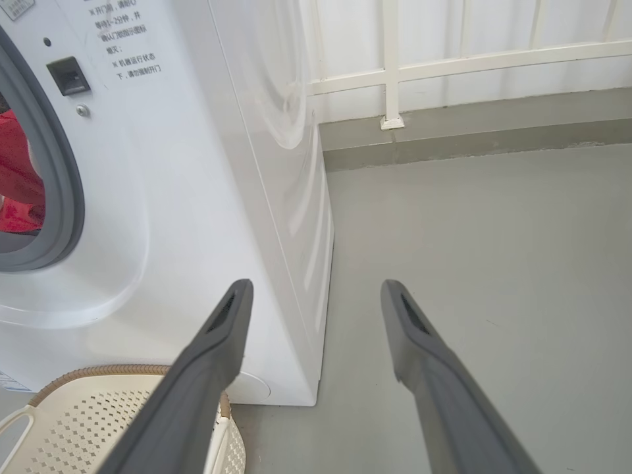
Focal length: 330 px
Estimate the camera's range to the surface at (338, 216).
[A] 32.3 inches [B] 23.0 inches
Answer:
[A] 32.3 inches
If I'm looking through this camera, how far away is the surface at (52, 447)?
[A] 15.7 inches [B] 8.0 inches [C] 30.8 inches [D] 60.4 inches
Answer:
[A] 15.7 inches
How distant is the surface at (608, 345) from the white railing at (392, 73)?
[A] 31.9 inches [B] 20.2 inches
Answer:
[A] 31.9 inches
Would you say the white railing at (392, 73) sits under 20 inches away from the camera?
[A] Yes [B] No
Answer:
[B] No
